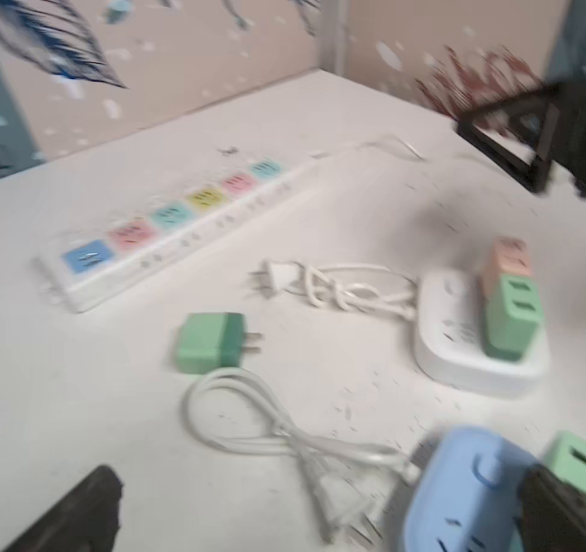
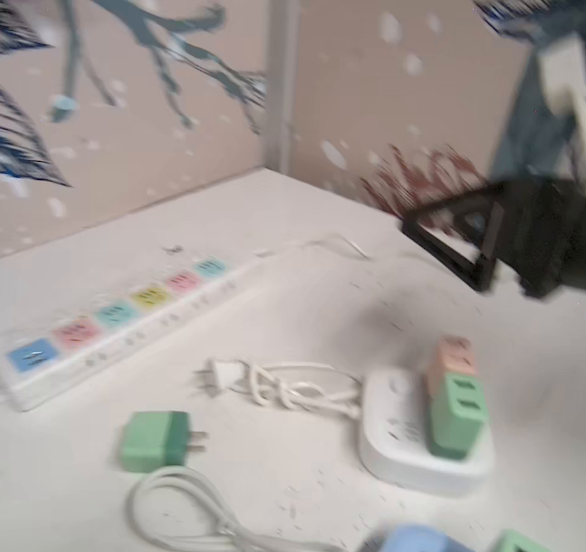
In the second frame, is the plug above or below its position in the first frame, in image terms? below
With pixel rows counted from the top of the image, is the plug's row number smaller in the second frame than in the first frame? no
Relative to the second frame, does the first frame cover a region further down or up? down
